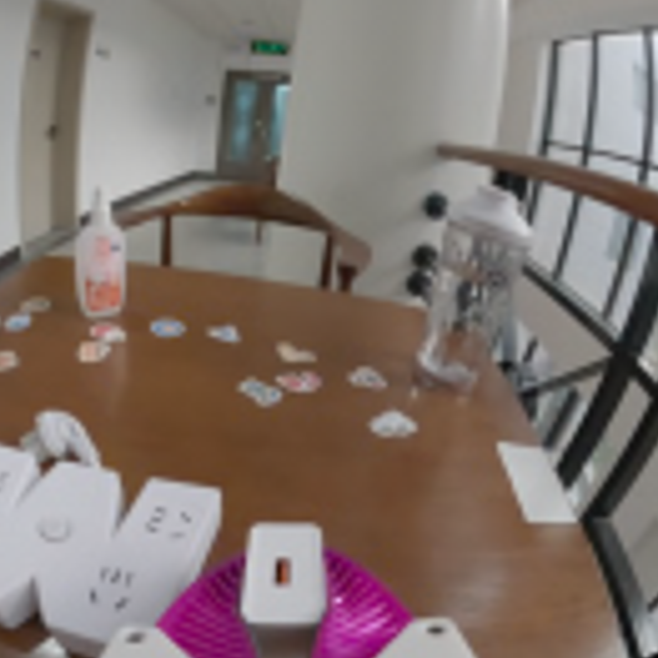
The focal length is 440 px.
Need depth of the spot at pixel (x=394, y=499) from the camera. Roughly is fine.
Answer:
The spot at pixel (x=394, y=499) sits about 29 centimetres away.
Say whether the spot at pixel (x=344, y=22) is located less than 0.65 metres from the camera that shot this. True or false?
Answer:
False
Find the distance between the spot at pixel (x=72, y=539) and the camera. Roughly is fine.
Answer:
17 centimetres from the camera.
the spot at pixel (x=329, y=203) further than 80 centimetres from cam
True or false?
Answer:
True
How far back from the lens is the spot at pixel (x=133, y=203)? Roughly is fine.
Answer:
Maybe 442 centimetres.
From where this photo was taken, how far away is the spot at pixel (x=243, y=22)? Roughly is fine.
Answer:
I'd estimate 506 centimetres.
